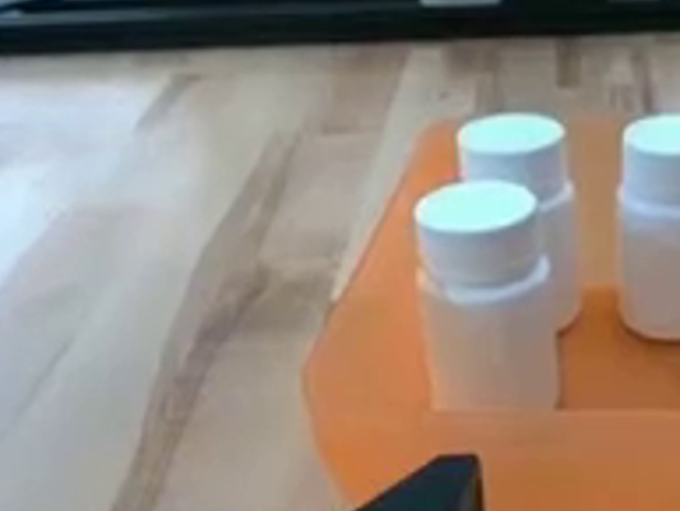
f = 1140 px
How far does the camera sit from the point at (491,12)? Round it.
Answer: It's about 73 centimeters away.
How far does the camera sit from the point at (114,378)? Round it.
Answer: It's about 43 centimeters away.
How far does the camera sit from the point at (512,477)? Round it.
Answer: It's about 26 centimeters away.
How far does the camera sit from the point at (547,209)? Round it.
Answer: It's about 37 centimeters away.
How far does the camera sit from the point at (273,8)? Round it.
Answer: It's about 77 centimeters away.
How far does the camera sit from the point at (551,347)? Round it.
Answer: It's about 35 centimeters away.
